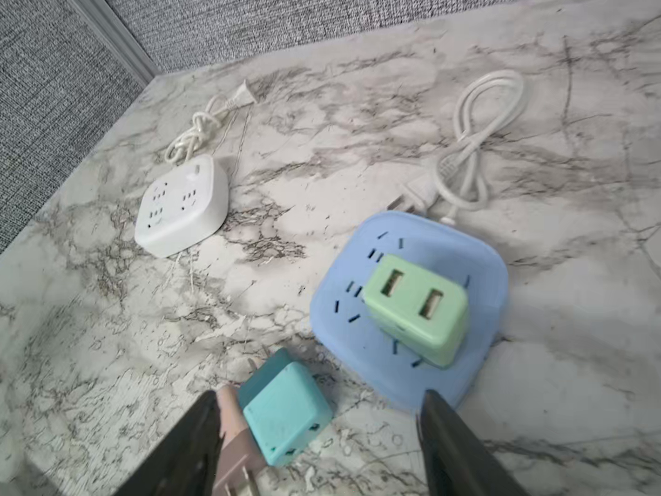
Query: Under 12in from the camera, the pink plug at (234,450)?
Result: Yes
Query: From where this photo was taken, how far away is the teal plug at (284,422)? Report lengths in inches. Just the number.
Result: 7.0
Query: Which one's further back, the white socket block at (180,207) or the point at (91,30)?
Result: point at (91,30)
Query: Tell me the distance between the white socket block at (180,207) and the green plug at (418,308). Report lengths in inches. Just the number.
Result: 10.5
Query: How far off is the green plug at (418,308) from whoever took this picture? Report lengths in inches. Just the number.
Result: 5.1
